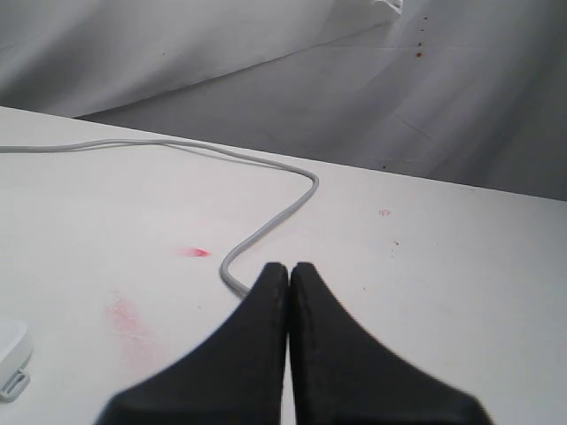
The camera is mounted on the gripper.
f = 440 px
Would you say the point at x=24, y=237 is behind the point at x=473, y=378, depth-wise, from the camera's view?
Answer:
Yes.
Range to the point at x=139, y=71?
Answer:
Seen from the camera, the point at x=139, y=71 lies at a depth of 0.907 meters.
Please report the distance between the lens and the point at x=563, y=325.
Answer:
Judging by eye, the point at x=563, y=325 is 0.399 meters from the camera.
